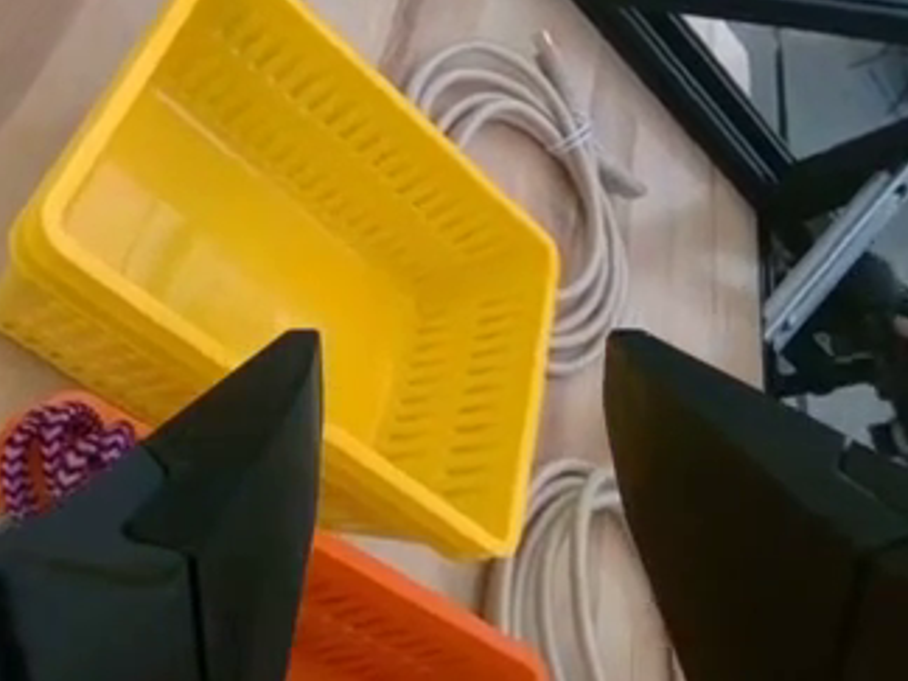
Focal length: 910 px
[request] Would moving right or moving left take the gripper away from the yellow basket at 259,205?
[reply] Right
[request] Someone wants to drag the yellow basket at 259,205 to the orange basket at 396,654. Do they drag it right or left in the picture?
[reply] Right
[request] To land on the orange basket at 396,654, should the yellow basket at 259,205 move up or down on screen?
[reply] Down
